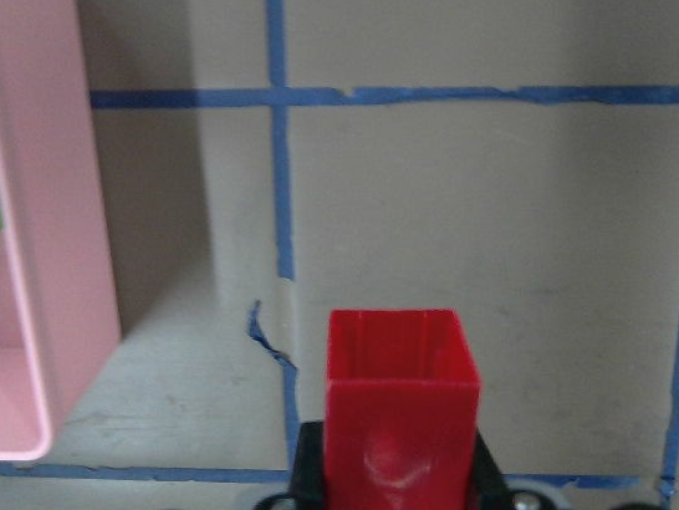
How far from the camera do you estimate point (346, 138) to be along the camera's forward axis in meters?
0.32

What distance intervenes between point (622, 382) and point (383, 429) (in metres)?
0.27

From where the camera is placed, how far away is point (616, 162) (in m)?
0.32

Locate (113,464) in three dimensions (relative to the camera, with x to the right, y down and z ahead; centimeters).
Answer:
(-14.9, 13.8, 38.2)

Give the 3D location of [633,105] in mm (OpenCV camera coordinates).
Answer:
(159, -81, 309)

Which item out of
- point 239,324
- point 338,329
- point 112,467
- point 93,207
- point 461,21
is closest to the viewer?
point 338,329

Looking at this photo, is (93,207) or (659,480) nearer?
(93,207)

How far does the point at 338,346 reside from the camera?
0.16 meters

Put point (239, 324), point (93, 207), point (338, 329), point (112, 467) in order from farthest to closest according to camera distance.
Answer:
point (112, 467) > point (239, 324) > point (93, 207) > point (338, 329)

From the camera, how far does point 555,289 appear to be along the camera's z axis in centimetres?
33.7

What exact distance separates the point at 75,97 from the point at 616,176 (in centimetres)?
29.6

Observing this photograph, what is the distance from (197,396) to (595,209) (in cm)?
26.4

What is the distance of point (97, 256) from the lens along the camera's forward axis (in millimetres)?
323

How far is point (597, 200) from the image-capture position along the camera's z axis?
32.3cm

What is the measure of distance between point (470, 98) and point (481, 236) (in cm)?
7.8

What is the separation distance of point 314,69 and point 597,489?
12.39 inches

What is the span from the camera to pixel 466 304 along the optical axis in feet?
1.12

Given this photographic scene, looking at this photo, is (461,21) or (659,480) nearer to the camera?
(461,21)

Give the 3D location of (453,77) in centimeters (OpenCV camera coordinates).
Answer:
(6.1, -9.6, 30.9)

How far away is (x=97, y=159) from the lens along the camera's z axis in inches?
12.97

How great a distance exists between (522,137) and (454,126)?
0.04 metres

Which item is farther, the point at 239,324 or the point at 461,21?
the point at 239,324

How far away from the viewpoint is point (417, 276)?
33.9 centimetres
